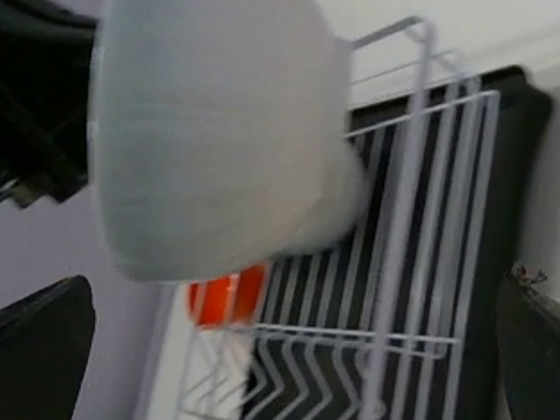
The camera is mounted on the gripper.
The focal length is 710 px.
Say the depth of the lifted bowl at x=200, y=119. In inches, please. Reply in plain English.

Its depth is about 7.8 inches.

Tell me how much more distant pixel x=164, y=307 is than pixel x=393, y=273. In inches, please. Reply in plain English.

Roughly 18.8 inches.

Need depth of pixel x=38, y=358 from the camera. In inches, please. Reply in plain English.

It's about 4.8 inches away.

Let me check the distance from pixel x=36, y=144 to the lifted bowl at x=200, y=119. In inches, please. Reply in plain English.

Just about 5.2 inches.

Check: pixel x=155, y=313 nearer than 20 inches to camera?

Nope

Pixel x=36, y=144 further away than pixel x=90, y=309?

Yep

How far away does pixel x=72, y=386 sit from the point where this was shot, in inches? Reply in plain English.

Close to 5.5 inches.

